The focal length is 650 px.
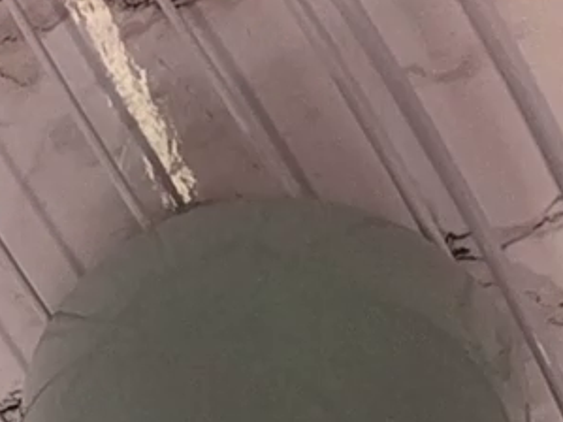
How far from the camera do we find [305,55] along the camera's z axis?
0.15 m

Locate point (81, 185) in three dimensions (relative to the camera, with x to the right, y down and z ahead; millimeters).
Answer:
(-50, -7, 158)

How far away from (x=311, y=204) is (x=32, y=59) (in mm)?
79

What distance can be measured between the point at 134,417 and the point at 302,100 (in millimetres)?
89

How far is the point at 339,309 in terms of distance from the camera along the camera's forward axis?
0.10 meters

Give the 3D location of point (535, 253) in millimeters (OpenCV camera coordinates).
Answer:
(66, 10, 161)

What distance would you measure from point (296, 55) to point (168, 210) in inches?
1.93

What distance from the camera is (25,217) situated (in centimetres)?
15.9

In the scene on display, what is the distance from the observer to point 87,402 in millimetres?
104

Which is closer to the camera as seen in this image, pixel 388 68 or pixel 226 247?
pixel 226 247

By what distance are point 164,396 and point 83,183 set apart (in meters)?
0.08

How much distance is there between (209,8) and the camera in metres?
0.15

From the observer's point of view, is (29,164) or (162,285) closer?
(162,285)

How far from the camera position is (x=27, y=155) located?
0.16 metres

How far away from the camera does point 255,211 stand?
143 millimetres

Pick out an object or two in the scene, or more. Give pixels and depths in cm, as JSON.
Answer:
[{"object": "pale green bowl", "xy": [272, 404], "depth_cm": 8.9}]

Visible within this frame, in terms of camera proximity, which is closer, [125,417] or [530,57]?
[125,417]

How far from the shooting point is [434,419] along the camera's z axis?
93 mm
